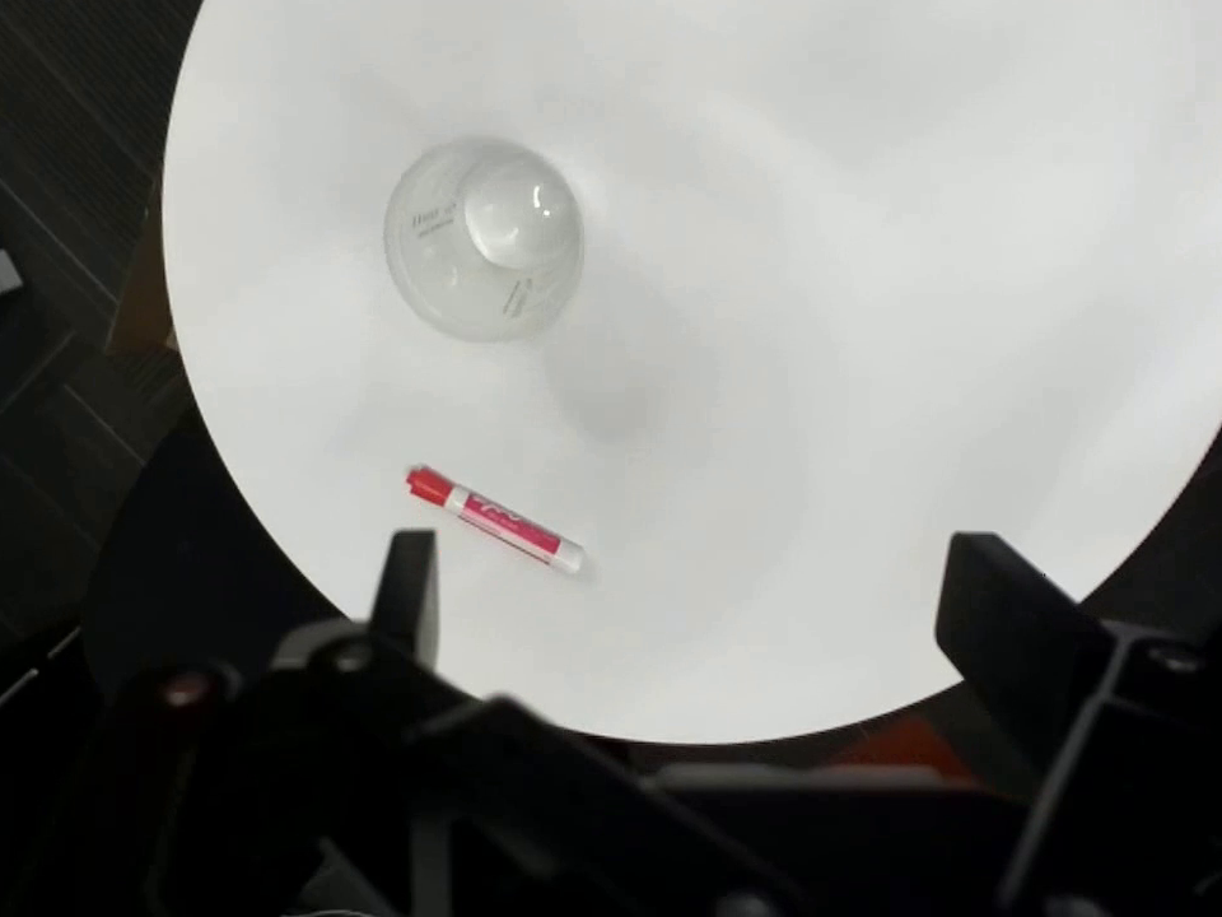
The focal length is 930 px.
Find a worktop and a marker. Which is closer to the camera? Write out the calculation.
Worktop: at (899, 256), depth: about 50.1 cm
Marker: at (503, 525), depth: about 57.8 cm
Comparison: 50.1 < 57.8
Answer: worktop
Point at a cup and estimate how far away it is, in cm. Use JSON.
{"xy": [483, 242], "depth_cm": 52.5}
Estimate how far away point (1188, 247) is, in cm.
48.2
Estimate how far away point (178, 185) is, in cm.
55.2
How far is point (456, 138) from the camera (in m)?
0.514
